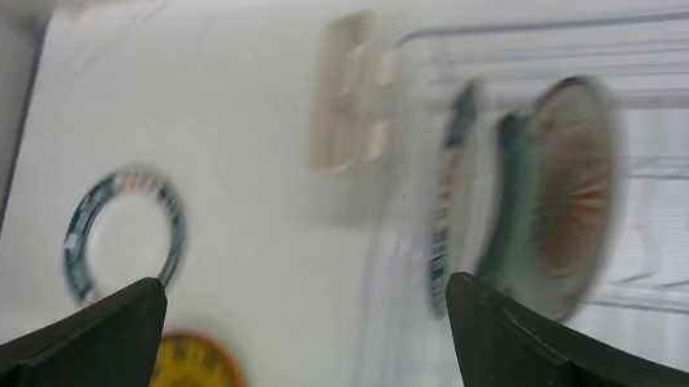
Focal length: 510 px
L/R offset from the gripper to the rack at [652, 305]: right 26.7 centimeters
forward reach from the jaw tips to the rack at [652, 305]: 12.0 centimeters
